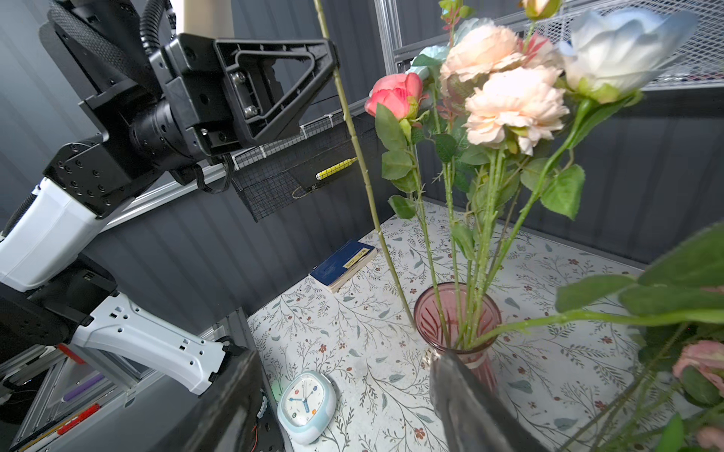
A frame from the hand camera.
Q1. To get the blue book over to the peach bloom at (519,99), would it have to go right or left in the image?
A) left
B) right
A1. B)

Q2. Given that the blue book won't move, must the vase go left or right to reach it?
A) right
B) left
A2. B)

Q3. If the blue book stays put, does the vase need a nudge closer to the camera or farther from the camera to meet it?
A) farther
B) closer
A3. A)

Q4. Which direction in the image, down or up, should the blue book be moved toward the vase?
A) down
B) up
A4. A)

Q5. Which is it for the peach bloom to reach the blue book: farther from the camera, or closer to it?
A) closer
B) farther
A5. B)

